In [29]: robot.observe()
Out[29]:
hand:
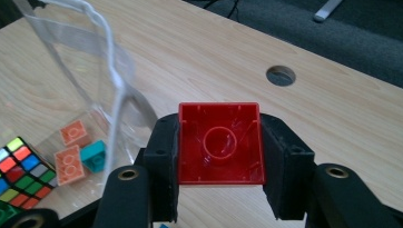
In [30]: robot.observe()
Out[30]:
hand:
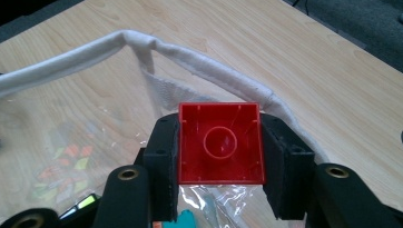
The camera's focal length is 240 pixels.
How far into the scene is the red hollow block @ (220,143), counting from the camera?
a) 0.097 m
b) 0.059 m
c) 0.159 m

a) 0.097 m

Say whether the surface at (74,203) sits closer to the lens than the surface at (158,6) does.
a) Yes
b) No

a) Yes

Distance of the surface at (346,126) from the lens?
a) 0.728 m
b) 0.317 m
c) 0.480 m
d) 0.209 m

b) 0.317 m

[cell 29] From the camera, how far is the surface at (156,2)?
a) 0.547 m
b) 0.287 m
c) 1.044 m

a) 0.547 m

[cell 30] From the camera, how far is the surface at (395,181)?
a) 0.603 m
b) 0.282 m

b) 0.282 m

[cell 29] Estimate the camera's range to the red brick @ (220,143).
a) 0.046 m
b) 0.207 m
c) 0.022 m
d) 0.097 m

d) 0.097 m

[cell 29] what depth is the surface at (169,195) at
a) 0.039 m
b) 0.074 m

b) 0.074 m

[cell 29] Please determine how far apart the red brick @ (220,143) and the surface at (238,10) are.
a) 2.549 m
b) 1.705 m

b) 1.705 m

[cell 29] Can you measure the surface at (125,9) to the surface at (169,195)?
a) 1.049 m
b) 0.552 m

b) 0.552 m

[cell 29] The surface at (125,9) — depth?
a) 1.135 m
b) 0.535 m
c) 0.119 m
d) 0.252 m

b) 0.535 m

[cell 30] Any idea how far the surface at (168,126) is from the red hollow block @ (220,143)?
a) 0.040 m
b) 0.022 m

b) 0.022 m

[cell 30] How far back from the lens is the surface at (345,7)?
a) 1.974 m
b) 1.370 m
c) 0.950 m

b) 1.370 m

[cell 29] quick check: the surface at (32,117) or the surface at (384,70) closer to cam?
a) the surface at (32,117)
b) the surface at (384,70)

a) the surface at (32,117)

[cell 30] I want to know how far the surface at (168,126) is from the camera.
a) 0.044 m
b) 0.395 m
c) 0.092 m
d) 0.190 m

c) 0.092 m

